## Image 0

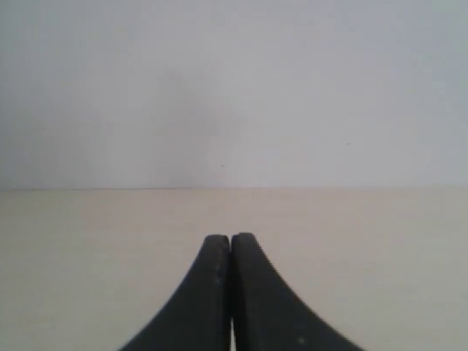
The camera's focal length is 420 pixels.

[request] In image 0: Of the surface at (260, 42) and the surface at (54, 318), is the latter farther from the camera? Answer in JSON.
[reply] {"value": false}
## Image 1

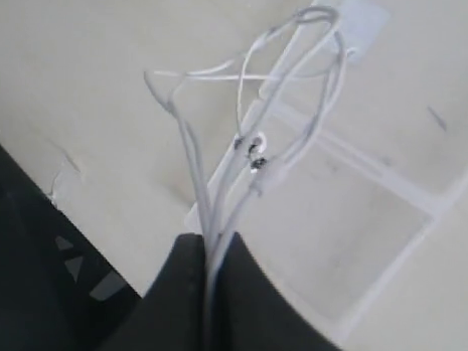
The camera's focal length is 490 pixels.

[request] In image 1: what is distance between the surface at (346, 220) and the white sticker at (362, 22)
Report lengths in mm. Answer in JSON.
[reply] {"value_mm": 107}
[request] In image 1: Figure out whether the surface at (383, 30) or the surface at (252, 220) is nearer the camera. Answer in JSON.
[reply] {"value": "surface at (383, 30)"}
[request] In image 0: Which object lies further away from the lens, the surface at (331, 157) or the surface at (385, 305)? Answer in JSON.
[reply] {"value": "surface at (331, 157)"}
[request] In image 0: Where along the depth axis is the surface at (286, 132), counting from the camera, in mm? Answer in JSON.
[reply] {"value_mm": 699}
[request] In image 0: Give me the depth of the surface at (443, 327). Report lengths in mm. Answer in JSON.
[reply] {"value_mm": 427}
